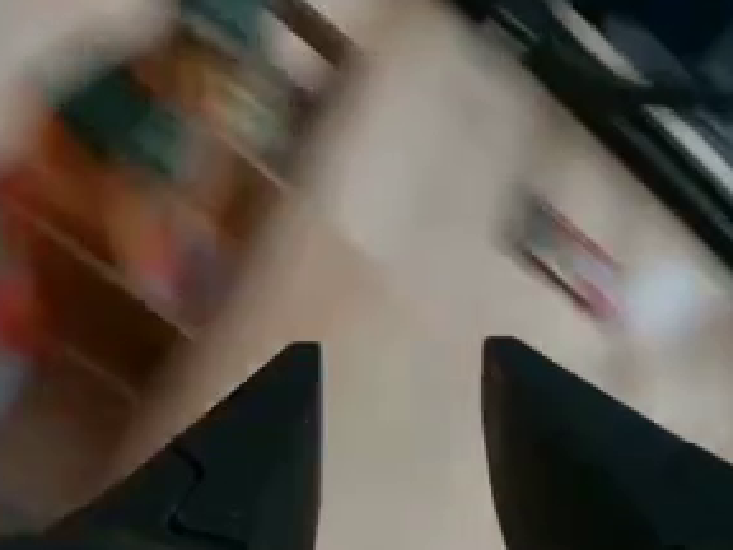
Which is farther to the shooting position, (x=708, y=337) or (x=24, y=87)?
(x=708, y=337)

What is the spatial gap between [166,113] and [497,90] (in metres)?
0.362

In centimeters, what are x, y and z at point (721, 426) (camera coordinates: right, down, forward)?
(21.4, 9.1, 51.1)

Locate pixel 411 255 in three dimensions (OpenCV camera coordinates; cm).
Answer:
(2.1, -0.9, 39.7)

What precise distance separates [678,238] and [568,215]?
14.7 centimetres

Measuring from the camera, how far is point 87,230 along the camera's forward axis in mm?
212

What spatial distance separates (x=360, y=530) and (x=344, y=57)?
0.183 metres

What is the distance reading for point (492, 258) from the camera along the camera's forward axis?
1.450 ft

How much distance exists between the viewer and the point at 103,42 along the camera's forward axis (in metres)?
0.335

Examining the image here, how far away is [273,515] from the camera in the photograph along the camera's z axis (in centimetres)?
6.9

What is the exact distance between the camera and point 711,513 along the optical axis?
0.209 feet

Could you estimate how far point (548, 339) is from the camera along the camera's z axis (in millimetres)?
437

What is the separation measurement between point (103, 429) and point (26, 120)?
3.71 inches

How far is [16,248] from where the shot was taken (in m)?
0.209

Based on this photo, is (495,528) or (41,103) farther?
(495,528)

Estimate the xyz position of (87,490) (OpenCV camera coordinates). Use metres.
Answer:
(-0.079, 0.061, 0.232)

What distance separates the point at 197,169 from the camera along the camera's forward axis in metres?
0.253

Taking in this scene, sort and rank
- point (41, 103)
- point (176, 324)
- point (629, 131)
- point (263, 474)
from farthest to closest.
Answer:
1. point (629, 131)
2. point (176, 324)
3. point (41, 103)
4. point (263, 474)

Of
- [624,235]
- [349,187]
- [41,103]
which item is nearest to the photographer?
[41,103]

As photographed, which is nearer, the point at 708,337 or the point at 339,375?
the point at 339,375

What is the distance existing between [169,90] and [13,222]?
64mm

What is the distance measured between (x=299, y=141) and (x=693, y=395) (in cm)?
32.0

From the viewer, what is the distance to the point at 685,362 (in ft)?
1.733
